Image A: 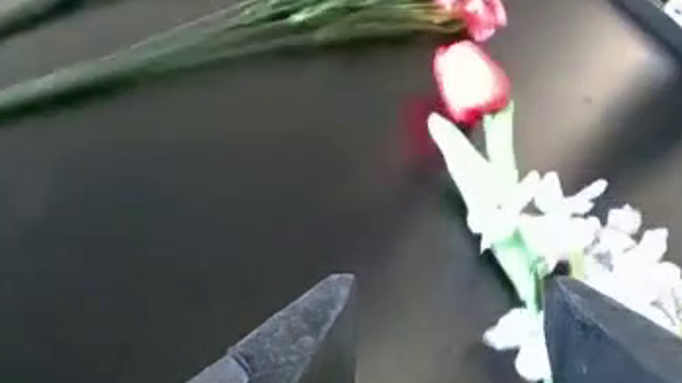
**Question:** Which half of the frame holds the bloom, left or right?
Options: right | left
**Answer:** right

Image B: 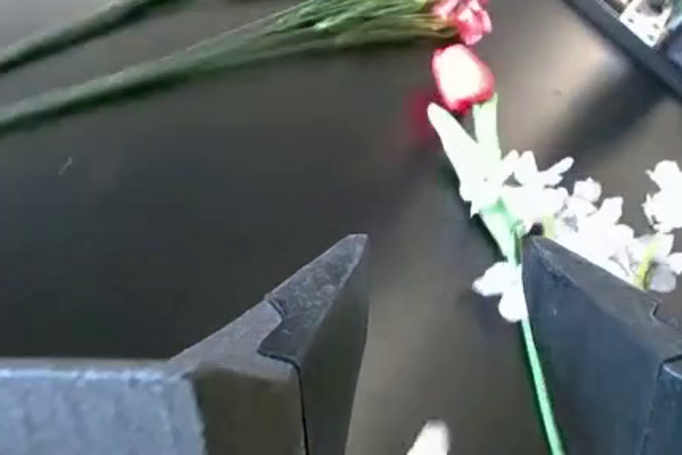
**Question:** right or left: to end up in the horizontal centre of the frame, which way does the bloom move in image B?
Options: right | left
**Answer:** left

